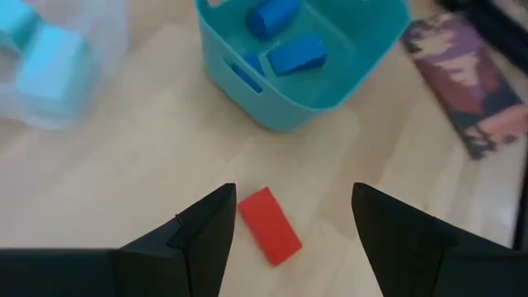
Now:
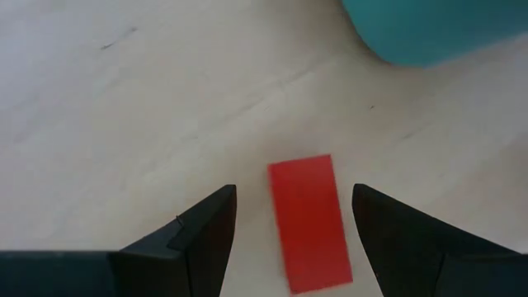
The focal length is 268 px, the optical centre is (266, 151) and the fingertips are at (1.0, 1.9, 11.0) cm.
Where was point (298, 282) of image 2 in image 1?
[274, 257]
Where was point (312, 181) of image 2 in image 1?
[265, 205]
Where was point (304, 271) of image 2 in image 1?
[275, 249]
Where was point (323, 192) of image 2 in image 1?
[272, 209]
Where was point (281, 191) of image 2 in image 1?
[250, 215]
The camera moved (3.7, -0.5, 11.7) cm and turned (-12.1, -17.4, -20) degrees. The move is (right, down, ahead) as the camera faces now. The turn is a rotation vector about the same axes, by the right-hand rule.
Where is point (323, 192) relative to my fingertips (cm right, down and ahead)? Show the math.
In image 1: (272, 209)
Lens distortion: small
Without the rotation = (272, 209) rotated by (12.1, 17.4, 20) degrees = (343, 166)
Shift in y = 166 - 192 = -26 px
Pixels from centre = 166 - 151 = 15 px
Depth = (focal length * move down - pixels from centre * move ahead) / shift = (268 * (-0.5) - 15 * 11.7) / (-26) = (-134 - 175.5) / (-26) = -309.5 / (-26) = 11.9 cm
Right of the camera = (x - centre x) * depth / focal length = (323 - 266) * 11.9 / 268 = 2.5 cm
Down from the camera = (y - centre y) * depth / focal length = (192 - 151) * 11.9 / 268 = 1.8 cm
From the fingertips = (right, down, depth) - fingertips = (2.5, 1.8, 11.9) - (1.0, 1.9, 11.0) = (1.5, -0.1, 0.9) cm
If I closed now, would that point be between the fingertips? maybe
